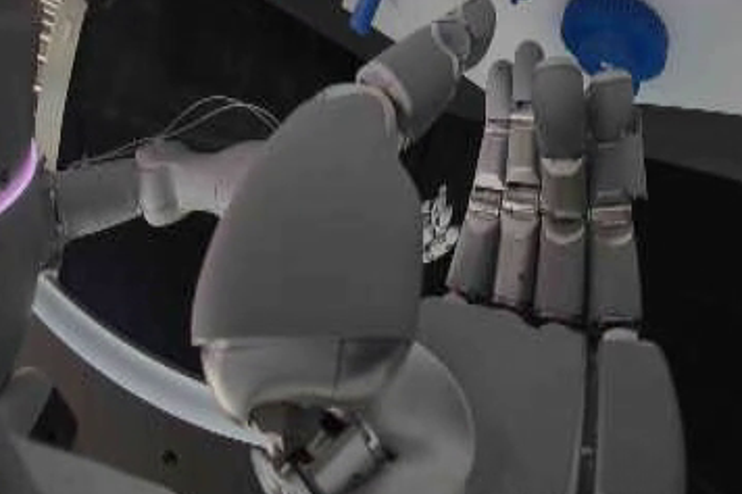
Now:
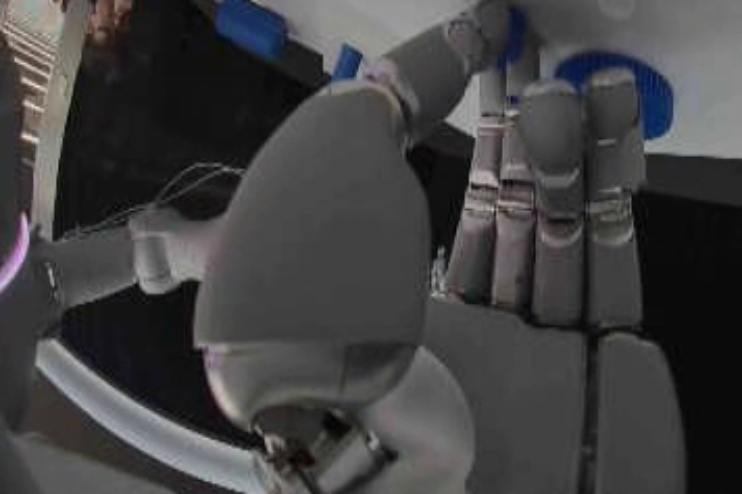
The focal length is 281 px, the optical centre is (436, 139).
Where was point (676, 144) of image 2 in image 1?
[671, 92]
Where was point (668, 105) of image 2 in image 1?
[663, 45]
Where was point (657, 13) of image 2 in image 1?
out of view
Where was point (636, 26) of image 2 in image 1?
out of view
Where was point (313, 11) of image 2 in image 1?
out of view
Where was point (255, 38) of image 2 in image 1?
out of view
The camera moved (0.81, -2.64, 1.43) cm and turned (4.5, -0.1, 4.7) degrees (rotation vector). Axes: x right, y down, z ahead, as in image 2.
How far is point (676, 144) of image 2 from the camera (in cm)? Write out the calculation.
Match in image 1: (671, 92)
Lens distortion: too large to triangulate
Estimated depth: about 13.8 cm
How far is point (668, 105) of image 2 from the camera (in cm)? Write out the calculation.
Match in image 1: (663, 45)
Lens distortion: too large to triangulate
Estimated depth: about 9.8 cm
